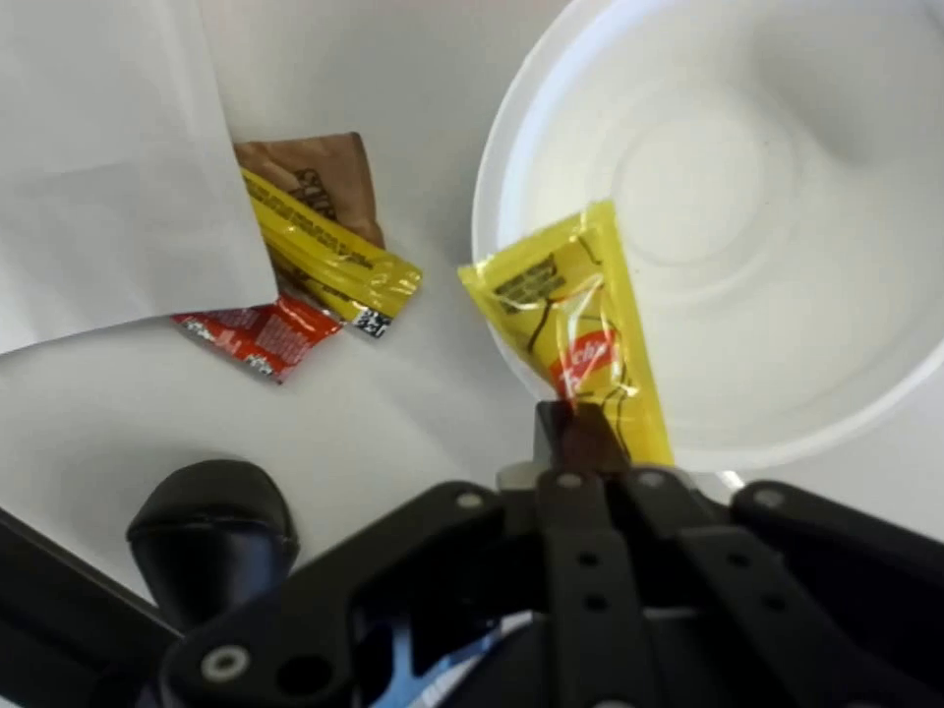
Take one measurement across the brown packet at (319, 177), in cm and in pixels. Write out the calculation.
Real size ≈ 2.6 cm
Endpoints: (304, 203), (348, 133)
Size in the image = sqrt((348 - 304)^2 + (203 - 133)^2) = 83 px
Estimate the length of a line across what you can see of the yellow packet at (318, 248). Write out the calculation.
Real size ≈ 2.4 cm
Endpoints: (298, 284), (334, 222)
Size in the image = sqrt((334 - 298)^2 + (284 - 222)^2) = 72 px
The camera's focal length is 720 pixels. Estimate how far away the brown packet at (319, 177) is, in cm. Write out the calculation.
Depth = focal length * real size / size in the image = 720 * 2.6 / 83 = 22.6 cm
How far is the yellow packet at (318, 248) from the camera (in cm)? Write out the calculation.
Depth = focal length * real size / size in the image = 720 * 2.4 / 72 = 24.0 cm
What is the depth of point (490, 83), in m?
0.23
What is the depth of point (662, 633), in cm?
9.2
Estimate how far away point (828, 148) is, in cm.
23.9
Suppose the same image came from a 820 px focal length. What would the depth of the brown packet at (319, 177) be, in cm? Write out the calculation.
Depth = focal length * real size / size in the image = 820 * 2.6 / 83 = 25.7 cm
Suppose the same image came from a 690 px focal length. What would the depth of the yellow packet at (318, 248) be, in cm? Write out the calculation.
Depth = focal length * real size / size in the image = 690 * 2.4 / 72 = 23.0 cm
